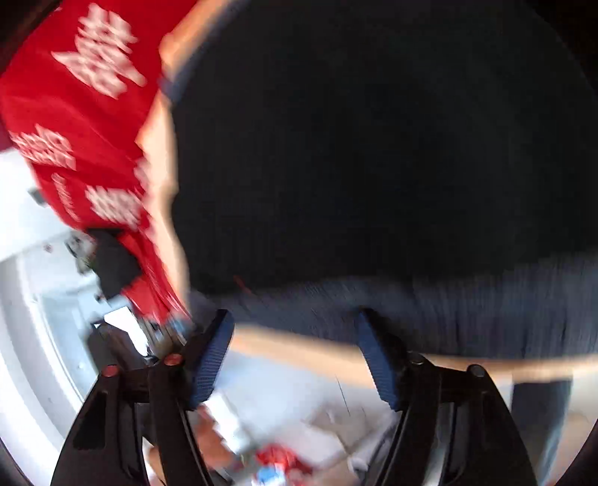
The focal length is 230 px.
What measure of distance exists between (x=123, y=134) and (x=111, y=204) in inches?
22.42

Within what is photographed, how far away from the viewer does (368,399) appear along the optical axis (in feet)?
2.311

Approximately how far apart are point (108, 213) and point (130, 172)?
527 millimetres

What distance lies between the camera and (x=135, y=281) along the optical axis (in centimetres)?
101.5

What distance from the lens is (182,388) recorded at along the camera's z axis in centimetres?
6.3

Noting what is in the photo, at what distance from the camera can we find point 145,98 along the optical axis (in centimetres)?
28.5

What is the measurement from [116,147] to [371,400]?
109.8cm

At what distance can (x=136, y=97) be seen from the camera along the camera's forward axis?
272 millimetres

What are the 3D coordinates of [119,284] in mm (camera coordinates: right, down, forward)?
(-969, 171, 1010)

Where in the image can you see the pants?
[374, 150]

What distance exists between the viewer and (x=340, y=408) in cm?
82.8

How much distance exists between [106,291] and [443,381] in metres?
1.525

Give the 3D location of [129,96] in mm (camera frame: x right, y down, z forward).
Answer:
(-294, -283, 260)

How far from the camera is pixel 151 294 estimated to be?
39.67 inches

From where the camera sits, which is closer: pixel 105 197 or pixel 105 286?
pixel 105 197

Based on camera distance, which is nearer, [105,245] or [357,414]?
[357,414]

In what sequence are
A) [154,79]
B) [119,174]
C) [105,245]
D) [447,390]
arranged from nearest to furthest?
[447,390] → [154,79] → [119,174] → [105,245]

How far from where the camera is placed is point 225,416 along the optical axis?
6.612 ft
